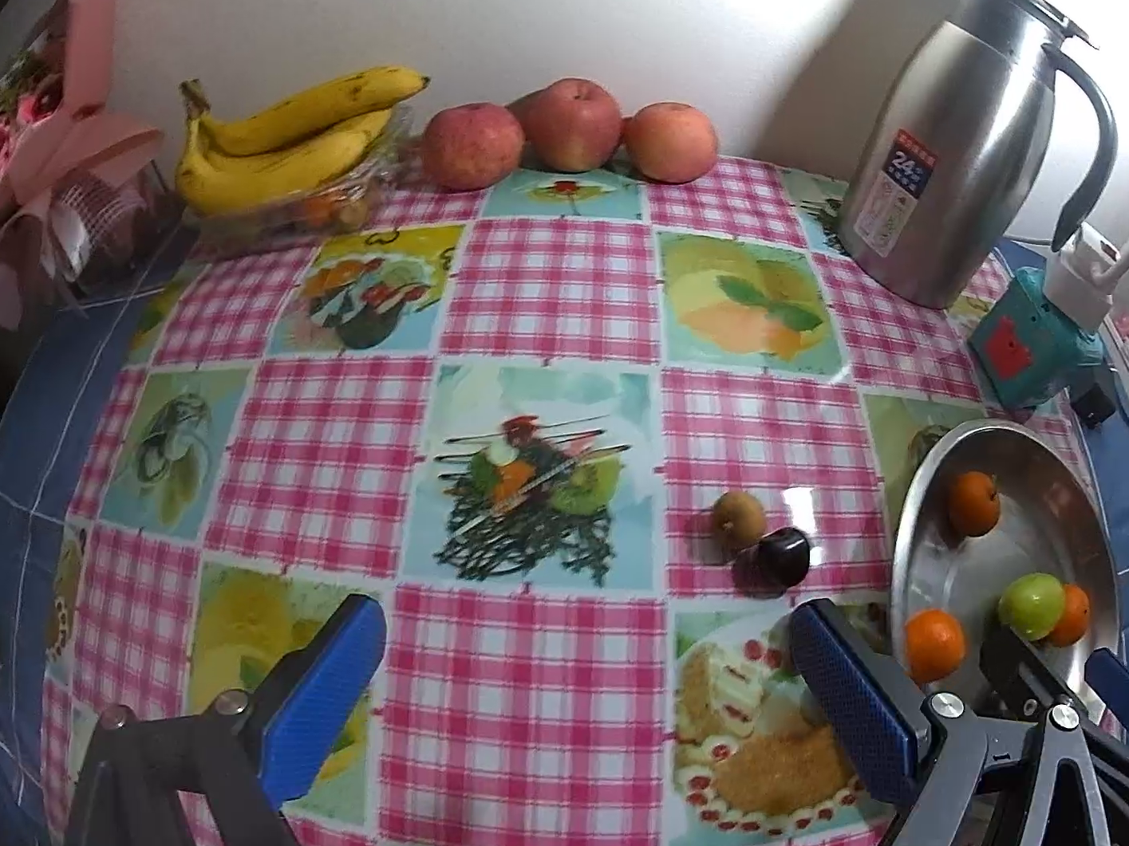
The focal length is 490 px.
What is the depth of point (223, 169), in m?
0.259
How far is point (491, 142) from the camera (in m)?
0.302
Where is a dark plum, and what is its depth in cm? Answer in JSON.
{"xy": [784, 557], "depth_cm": 20.3}
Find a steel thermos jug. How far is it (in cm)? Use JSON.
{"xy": [952, 157], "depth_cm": 20.5}
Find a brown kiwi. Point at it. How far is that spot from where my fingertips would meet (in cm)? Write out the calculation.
Where the fingertips would meet: pixel (583, 582), depth ≈ 13.1 cm
Brown kiwi: pixel (738, 520), depth ≈ 20.7 cm
Forward = object depth − fingertip depth = 20.7 − 13.1 = 7.6 cm
Right of the fingertips ≈ 6.8 cm
Down from the fingertips ≈ -0.6 cm
Straight-line distance = √(forward² + right² + down²) = √(7.6² + 6.8² + (-0.6)²) = 10.2 cm
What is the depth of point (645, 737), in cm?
18.5
